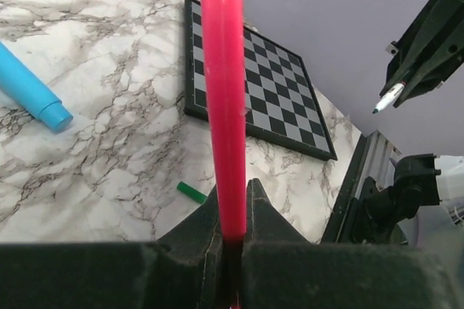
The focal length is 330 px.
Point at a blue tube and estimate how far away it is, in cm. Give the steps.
Location: (3, 69)
Edge pixels: (6, 93), (28, 70)
Apparent size = sqrt((28 - 6)^2 + (93 - 70)^2) = 32 px
Actual size ≈ 3.2 cm
Depth = focal length * actual size / apparent size = 330 * 3.2 / 32 = 33.0 cm
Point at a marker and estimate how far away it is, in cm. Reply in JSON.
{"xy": [395, 90], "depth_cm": 33.6}
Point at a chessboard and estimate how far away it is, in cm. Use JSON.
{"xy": [283, 116], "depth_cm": 61.5}
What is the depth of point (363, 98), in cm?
84.1
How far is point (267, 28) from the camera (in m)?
0.857
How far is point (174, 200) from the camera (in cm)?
40.1
